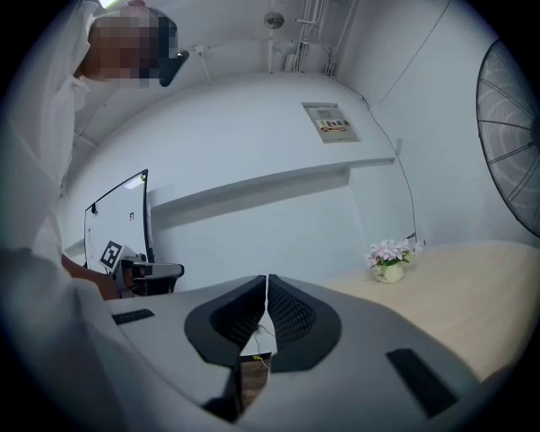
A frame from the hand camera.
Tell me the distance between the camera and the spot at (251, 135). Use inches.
36.3
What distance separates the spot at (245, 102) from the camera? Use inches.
39.9
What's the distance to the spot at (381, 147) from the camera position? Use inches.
38.4
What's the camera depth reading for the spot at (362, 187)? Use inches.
36.8
